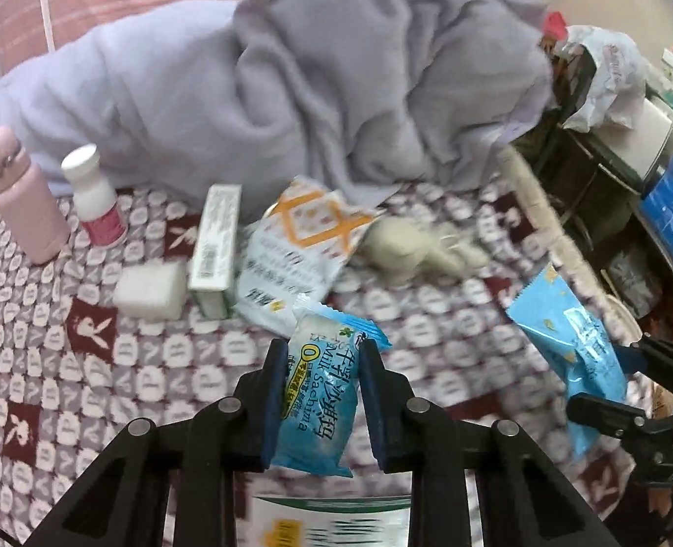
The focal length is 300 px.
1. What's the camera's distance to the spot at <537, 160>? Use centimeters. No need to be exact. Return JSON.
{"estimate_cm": 102}
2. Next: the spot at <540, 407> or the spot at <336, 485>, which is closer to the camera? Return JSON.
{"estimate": "spot at <336, 485>"}
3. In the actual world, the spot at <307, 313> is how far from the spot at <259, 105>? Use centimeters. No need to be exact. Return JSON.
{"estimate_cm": 18}
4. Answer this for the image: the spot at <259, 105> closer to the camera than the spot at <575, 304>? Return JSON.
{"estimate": false}
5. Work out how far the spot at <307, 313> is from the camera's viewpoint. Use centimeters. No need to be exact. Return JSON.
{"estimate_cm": 13}
